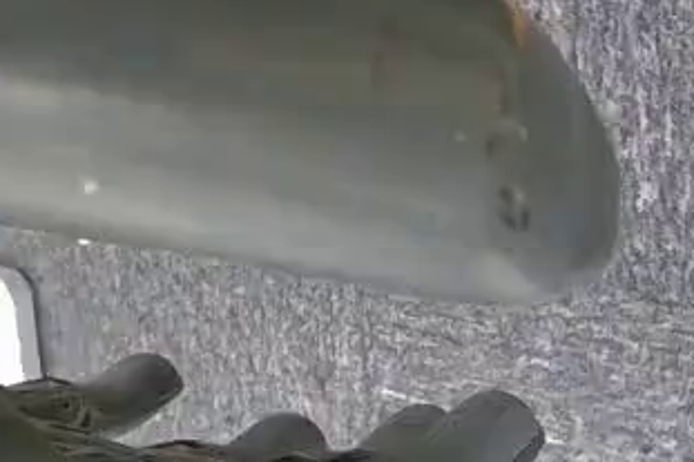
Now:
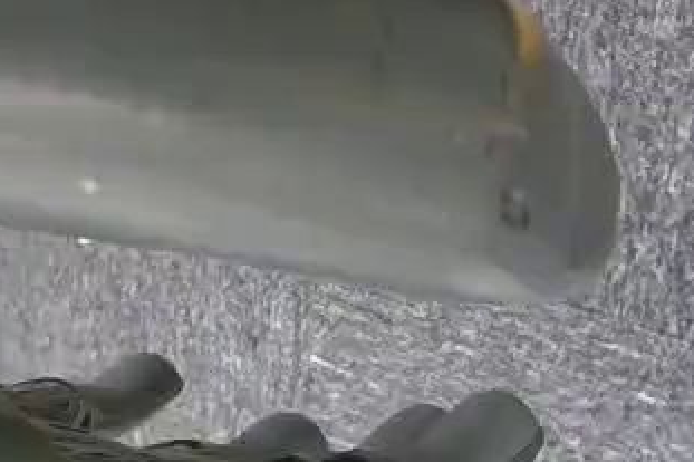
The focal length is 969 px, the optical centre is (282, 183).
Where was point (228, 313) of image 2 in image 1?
[292, 356]
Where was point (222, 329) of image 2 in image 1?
[287, 373]
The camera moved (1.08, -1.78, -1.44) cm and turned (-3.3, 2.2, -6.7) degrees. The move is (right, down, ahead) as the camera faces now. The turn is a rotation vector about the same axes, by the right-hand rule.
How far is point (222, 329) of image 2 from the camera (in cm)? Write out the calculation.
Match in image 1: (287, 373)
Lens distortion: small
Corrected for the turn = (287, 373) rotated by (3.3, -2.2, 6.7) degrees = (231, 313)
Shift in y = 313 - 329 = -16 px
Pixels from centre = 313 - 183 = 130 px
Depth = (focal length * move down - pixels from centre * move ahead) / shift = (969 * (-1.78) - 130 * (-1.44)) / (-16) = (-1724.82 - (-187.2)) / (-16) = -1537.62 / (-16) = 96.1 cm
